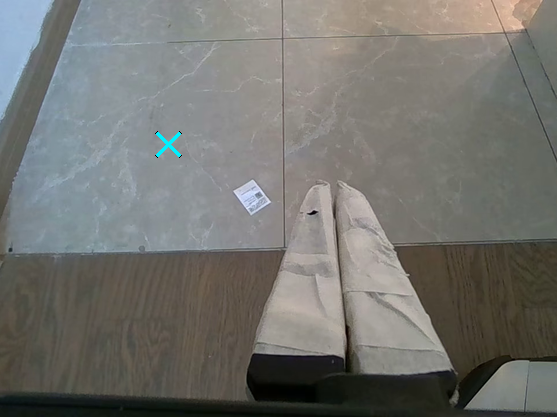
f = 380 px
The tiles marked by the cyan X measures 58.2 centimetres across.
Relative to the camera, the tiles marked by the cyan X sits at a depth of 86.6 centimetres.
